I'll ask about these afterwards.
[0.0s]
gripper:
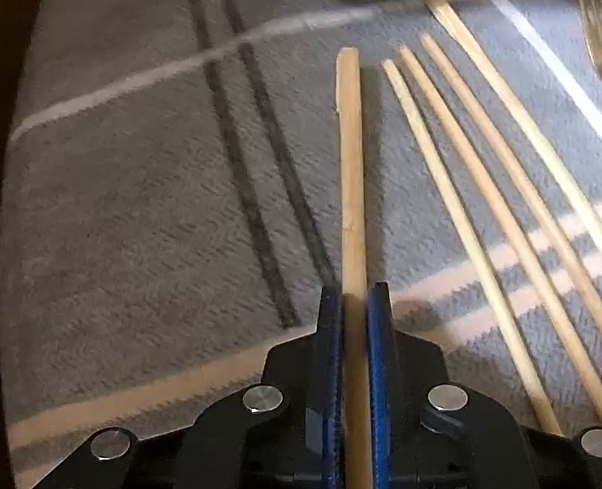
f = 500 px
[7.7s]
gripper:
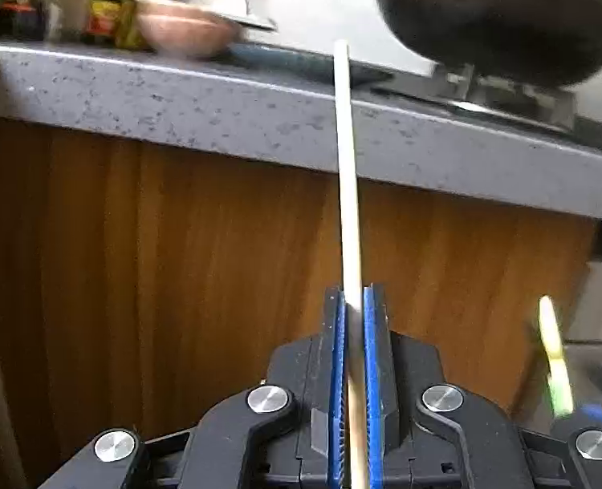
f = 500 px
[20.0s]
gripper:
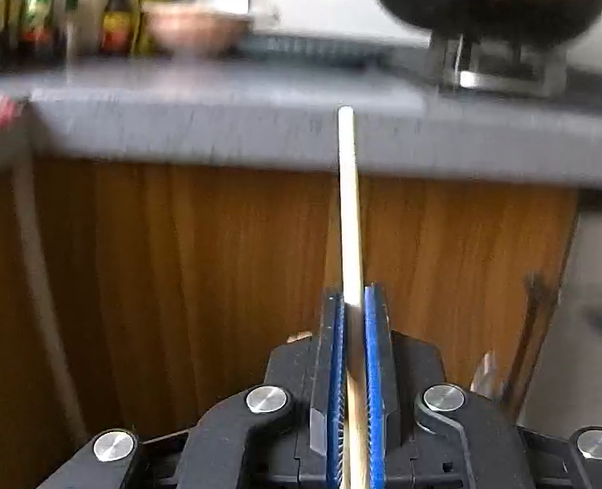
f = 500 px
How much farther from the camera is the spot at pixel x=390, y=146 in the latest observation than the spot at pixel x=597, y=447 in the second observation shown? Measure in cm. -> 26.8 centimeters
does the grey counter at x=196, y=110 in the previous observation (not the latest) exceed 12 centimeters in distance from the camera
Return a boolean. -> true
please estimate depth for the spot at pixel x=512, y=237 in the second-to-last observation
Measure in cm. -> 33.2 centimeters
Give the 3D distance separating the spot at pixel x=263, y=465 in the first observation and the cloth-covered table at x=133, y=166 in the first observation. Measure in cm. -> 11.8 centimeters
